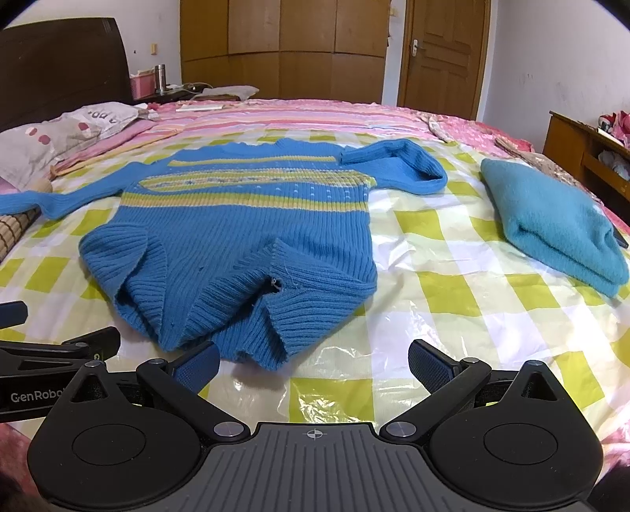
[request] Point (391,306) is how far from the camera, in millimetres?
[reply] 238
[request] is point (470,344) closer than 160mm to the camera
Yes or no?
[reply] No
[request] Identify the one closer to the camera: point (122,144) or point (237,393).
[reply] point (237,393)
